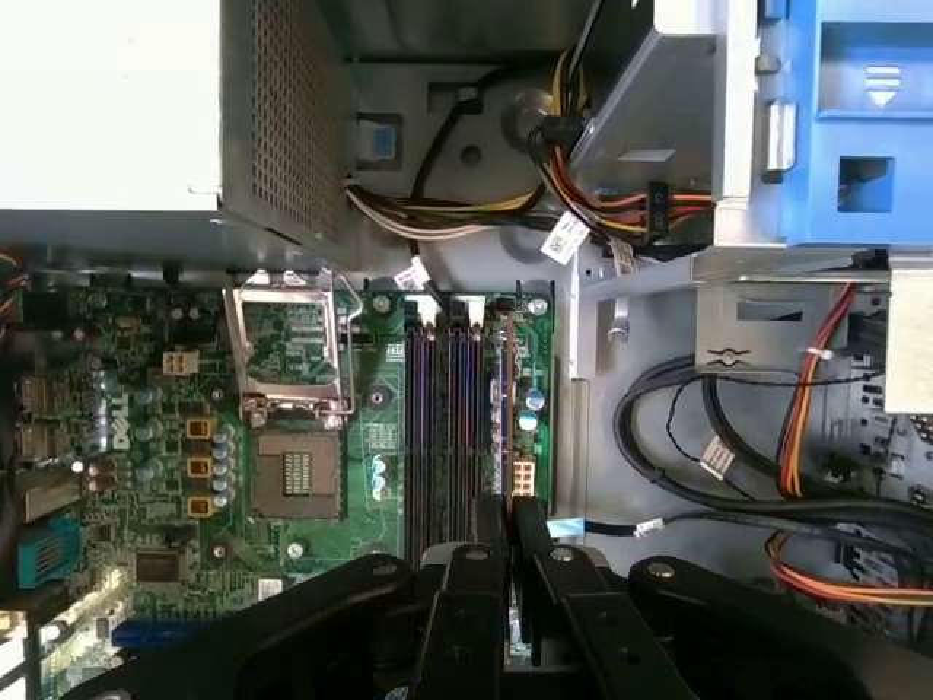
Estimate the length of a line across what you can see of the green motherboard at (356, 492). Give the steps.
Actual size: about 22.8 cm
Endpoints: (57, 492), (548, 492)
Size in pixels = 548 - 57 = 491 px
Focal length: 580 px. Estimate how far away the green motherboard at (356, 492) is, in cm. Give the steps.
Depth = focal length * actual size / size in pixels = 580 * 22.8 / 491 = 26.9 cm
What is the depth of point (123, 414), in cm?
26.9
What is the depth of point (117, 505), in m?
0.272
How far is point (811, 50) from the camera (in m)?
0.110
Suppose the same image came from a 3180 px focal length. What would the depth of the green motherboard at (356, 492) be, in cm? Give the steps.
Depth = focal length * actual size / size in pixels = 3180 * 22.8 / 491 = 147.7 cm
